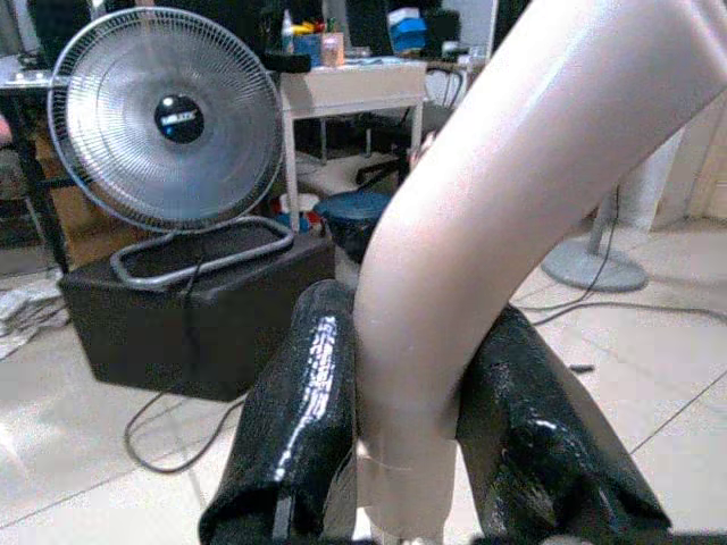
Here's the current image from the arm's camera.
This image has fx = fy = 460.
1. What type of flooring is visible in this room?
The floor is covered with light-coloured tiles.
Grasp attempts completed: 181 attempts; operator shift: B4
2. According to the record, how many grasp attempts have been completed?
181 attempts
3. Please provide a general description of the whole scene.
A large, pale, glossy object with a bend in it extends between two shiny black gripper fingers in the foreground. To the left, a round fan with a metal wire guard rests on a dark box-like seat. Behind them are a light-coloured table holding assorted items, a dark bin and cables lying on the floor.
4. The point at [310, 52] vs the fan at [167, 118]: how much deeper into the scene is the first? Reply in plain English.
My estimate is 360 mm.
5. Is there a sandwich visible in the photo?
No, there is no sandwich visible in the photo.
